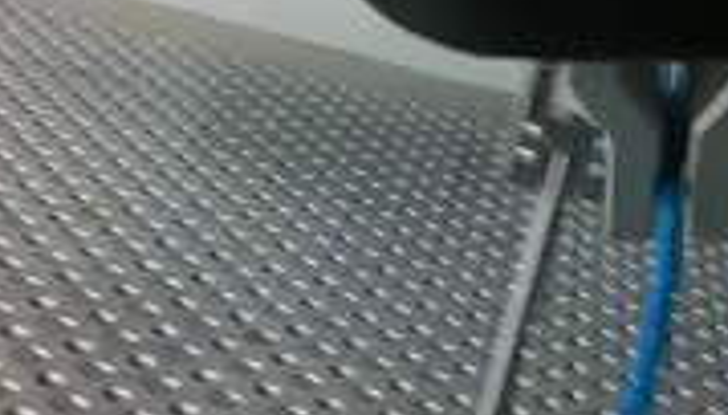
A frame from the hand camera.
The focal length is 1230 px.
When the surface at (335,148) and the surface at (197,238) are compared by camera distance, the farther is the surface at (335,148).
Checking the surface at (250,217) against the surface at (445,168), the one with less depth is the surface at (250,217).
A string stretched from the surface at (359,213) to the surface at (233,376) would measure 14.4 cm.
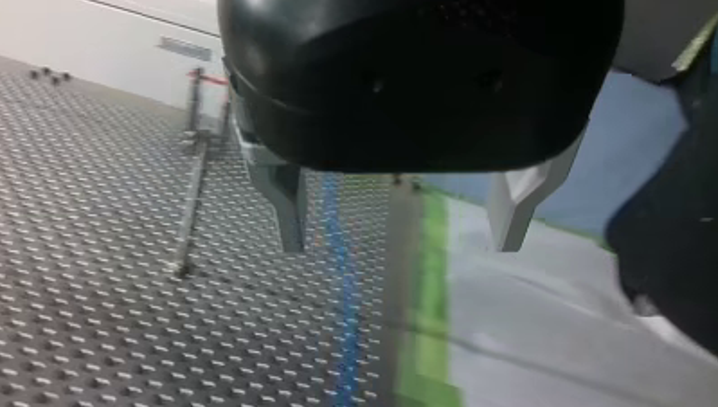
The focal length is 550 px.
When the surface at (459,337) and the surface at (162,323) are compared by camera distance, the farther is the surface at (459,337).
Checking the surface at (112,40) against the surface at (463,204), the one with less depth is the surface at (463,204).
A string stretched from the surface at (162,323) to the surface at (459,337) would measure 25.3 cm.
